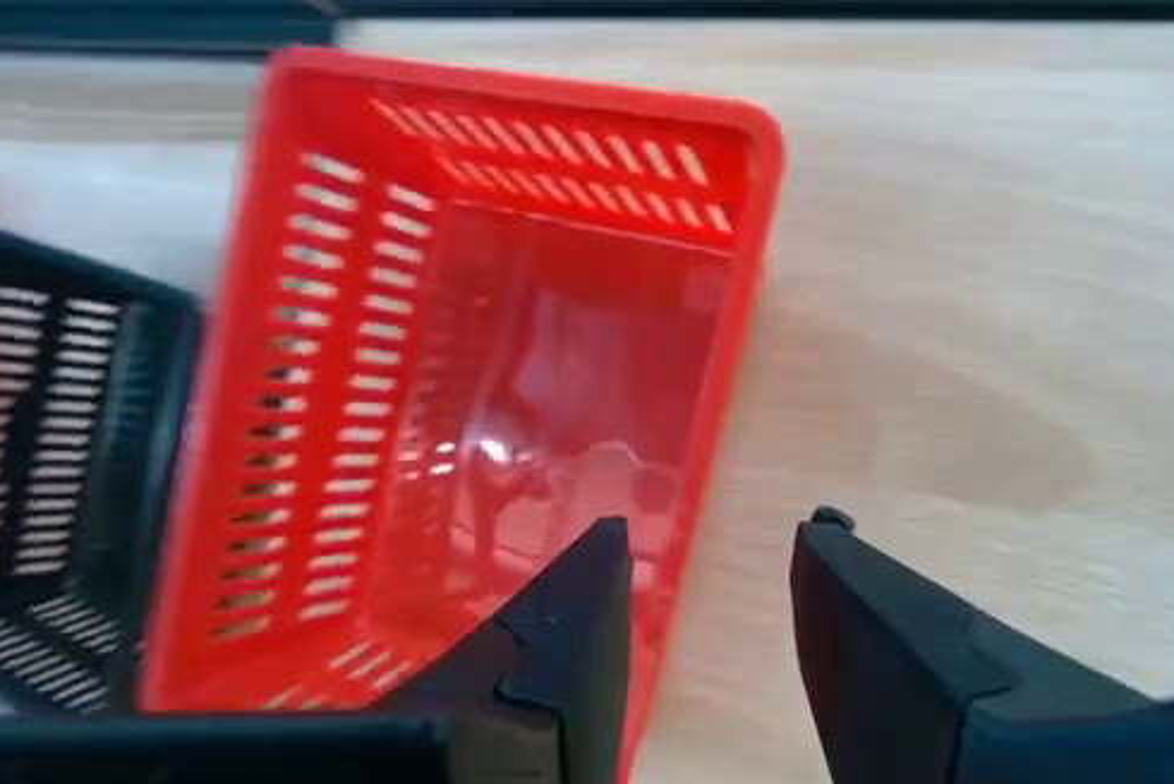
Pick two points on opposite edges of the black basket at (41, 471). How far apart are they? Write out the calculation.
Physical span ≈ 15.8 cm
Edge pixels: (8, 700), (91, 259)
Apparent span = sqrt((91 - 8)^2 + (700 - 259)^2) = 449 px
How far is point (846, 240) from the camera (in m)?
0.181
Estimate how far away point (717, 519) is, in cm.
18.9
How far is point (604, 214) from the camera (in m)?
0.193
